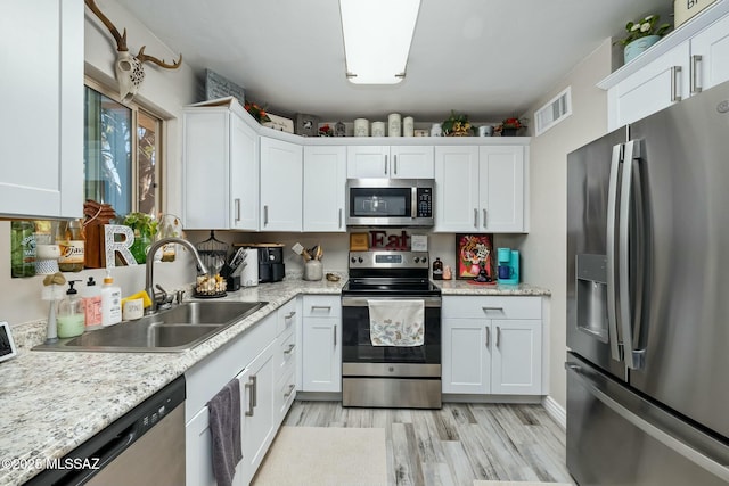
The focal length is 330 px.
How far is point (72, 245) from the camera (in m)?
1.374
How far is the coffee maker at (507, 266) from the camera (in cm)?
295.3
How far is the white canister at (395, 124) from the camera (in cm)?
293.9
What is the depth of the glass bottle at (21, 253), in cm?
121.3
